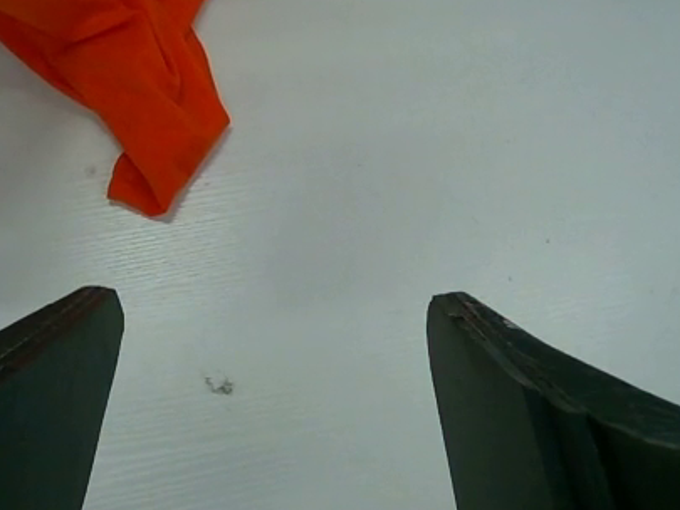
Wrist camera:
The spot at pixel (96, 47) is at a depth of 39.7cm.
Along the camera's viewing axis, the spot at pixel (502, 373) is 9.8cm out.
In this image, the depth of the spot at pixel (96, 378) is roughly 13.2cm.
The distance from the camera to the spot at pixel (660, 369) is 43.8cm.
